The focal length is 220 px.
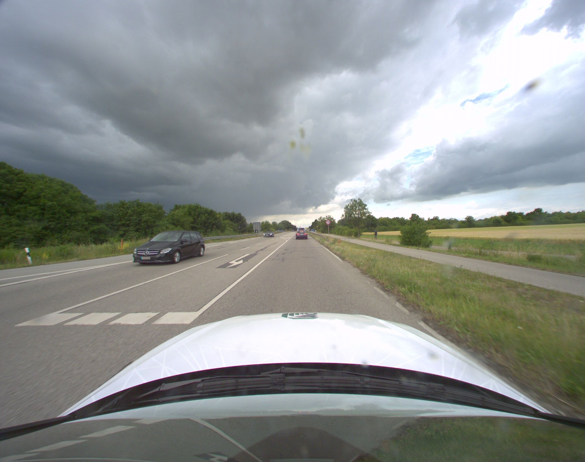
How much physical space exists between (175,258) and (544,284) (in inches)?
512

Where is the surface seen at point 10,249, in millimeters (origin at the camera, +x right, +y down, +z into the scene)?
(-19085, 1301, 14572)

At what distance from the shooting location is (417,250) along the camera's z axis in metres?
14.6

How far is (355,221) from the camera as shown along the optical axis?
36584 millimetres

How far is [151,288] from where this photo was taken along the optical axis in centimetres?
581

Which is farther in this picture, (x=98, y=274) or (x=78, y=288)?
(x=98, y=274)

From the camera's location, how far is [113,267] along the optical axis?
930cm

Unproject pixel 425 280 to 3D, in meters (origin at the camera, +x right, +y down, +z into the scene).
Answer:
(3.16, 1.23, 5.37)

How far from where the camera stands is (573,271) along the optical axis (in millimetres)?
6906

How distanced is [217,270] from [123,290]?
302 centimetres

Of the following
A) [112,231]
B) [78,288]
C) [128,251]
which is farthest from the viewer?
[112,231]

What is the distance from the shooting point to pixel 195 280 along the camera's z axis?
6670 mm

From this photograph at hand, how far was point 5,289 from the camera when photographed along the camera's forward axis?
5936mm

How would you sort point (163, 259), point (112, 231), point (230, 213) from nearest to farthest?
1. point (163, 259)
2. point (112, 231)
3. point (230, 213)

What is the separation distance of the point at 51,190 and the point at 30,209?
2973 mm

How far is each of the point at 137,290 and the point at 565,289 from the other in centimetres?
1037

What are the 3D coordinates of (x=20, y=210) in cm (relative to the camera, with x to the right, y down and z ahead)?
(-2502, -173, 1980)

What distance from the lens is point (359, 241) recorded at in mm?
27763

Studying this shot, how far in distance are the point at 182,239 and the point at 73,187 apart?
26820mm

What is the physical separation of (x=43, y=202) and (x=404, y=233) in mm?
33134

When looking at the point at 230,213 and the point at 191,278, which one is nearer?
the point at 191,278

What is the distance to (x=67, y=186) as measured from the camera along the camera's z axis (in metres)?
26.8

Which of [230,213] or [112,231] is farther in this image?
[230,213]
